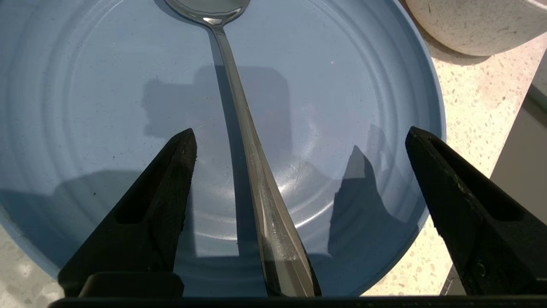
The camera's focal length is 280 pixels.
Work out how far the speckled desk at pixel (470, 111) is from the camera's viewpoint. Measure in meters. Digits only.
0.186
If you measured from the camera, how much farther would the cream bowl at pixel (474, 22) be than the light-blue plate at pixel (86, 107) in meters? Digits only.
0.039
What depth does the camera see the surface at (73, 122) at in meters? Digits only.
0.118
